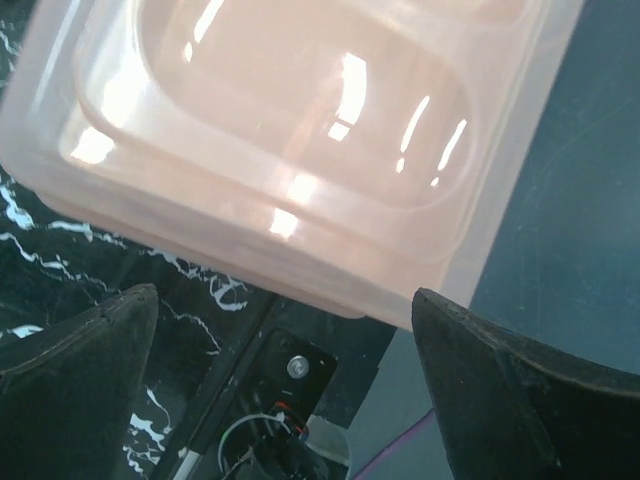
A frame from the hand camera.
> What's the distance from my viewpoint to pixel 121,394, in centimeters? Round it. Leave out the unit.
12
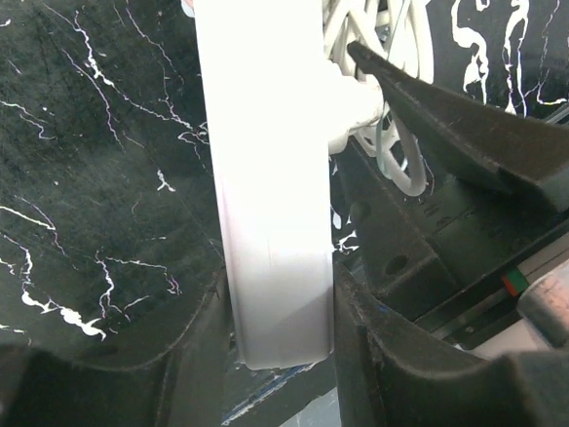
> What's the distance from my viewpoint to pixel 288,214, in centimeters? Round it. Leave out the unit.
12
